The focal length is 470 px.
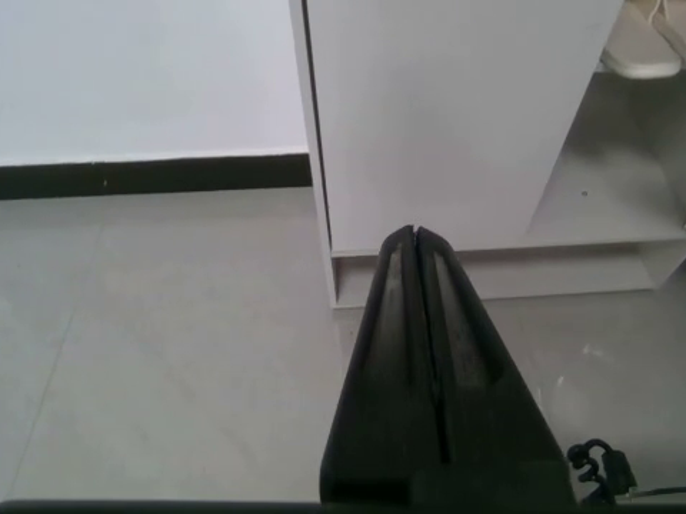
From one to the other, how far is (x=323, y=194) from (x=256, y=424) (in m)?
0.333

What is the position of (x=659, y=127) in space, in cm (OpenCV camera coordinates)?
(47.3, -19.4, 66.4)

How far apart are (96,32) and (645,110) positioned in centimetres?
81.6

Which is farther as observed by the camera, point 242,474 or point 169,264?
point 169,264

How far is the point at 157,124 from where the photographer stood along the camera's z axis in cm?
77.6

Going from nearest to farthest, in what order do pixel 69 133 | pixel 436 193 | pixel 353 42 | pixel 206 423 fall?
pixel 353 42
pixel 436 193
pixel 206 423
pixel 69 133

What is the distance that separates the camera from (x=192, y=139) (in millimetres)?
799

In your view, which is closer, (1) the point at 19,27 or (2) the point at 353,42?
(2) the point at 353,42

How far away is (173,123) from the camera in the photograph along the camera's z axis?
0.775 meters

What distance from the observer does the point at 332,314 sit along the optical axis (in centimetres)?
73.4

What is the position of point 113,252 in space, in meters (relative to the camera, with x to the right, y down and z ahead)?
(-0.387, -0.008, 0.809)

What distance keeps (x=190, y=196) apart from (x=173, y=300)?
214 mm

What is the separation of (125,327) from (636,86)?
885 millimetres

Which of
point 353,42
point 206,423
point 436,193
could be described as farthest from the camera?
point 206,423

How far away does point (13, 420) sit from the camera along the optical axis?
2.149 ft

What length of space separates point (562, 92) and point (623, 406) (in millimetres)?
469

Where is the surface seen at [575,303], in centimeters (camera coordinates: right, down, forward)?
(38.0, 7.6, 73.9)

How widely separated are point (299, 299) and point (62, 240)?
42.7cm

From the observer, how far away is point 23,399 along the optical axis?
672 mm

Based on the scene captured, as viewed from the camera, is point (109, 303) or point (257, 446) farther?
point (109, 303)

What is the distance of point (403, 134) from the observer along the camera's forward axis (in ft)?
1.529

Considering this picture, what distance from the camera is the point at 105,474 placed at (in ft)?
1.999

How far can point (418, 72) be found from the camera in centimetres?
41.3
